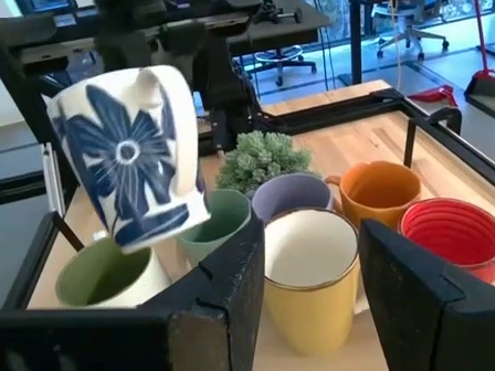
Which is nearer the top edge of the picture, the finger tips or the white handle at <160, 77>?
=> the white handle at <160, 77>
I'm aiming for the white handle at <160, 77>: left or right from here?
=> left
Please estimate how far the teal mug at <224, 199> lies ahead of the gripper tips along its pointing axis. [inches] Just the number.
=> 11.2
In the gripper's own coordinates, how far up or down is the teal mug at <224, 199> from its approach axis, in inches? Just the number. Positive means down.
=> 4.7
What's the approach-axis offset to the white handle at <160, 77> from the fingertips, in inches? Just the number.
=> 3.3
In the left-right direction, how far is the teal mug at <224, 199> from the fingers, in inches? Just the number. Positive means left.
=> 2.9
